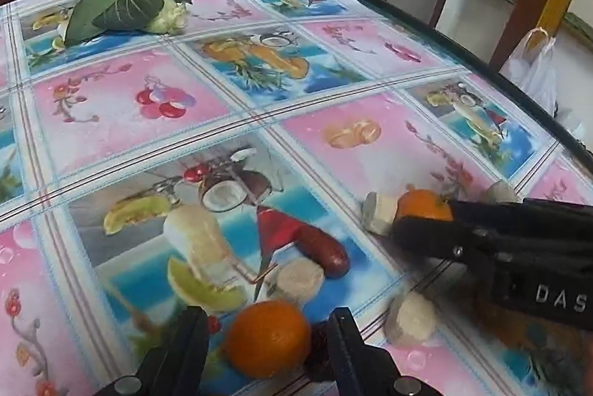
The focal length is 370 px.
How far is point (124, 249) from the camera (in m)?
0.167
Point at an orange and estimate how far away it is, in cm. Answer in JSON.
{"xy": [267, 340], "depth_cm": 12.3}
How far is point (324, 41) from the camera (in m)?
0.351
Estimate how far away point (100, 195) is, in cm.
18.3
